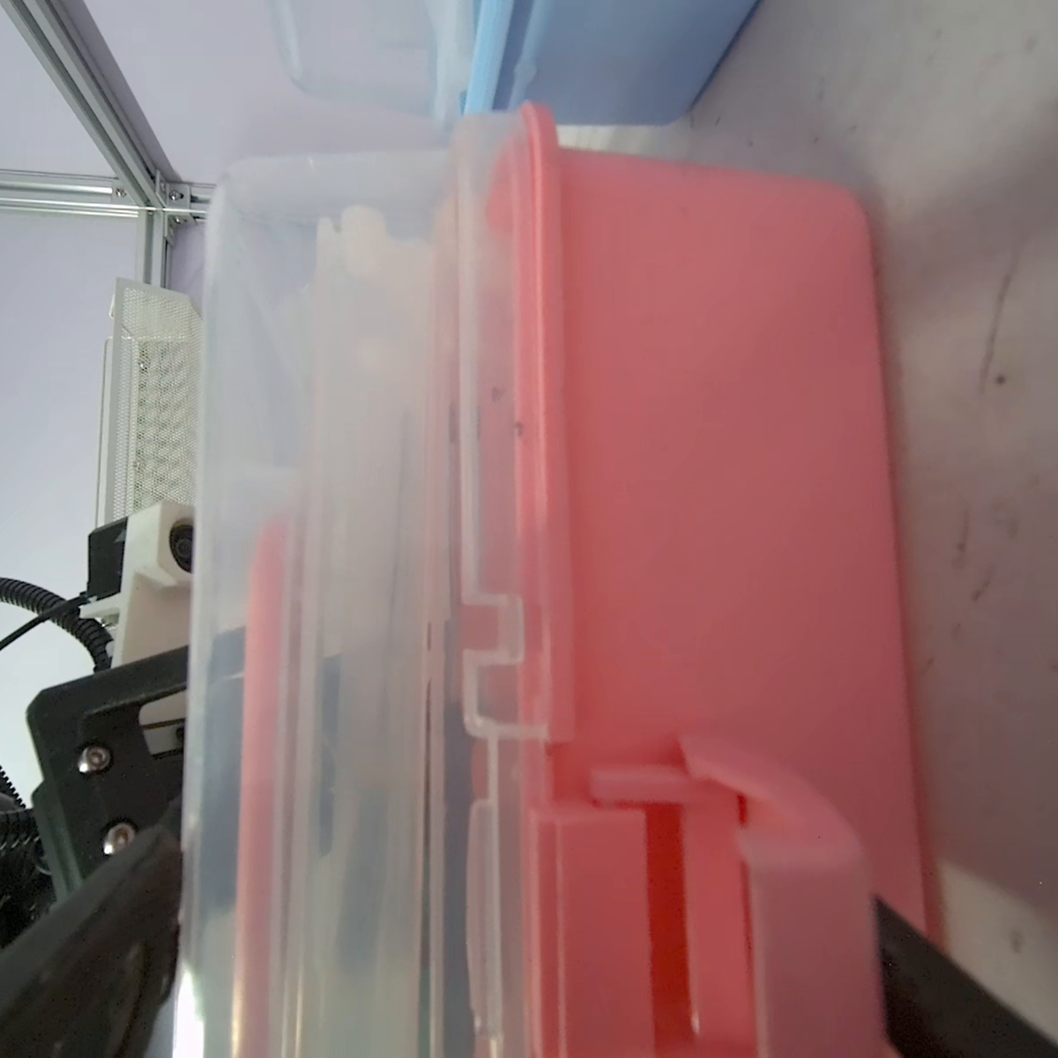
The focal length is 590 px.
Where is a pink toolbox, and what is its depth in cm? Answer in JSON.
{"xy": [562, 670], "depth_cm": 8.5}
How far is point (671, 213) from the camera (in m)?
0.103
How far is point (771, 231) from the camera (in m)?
0.108
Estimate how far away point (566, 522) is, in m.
0.089
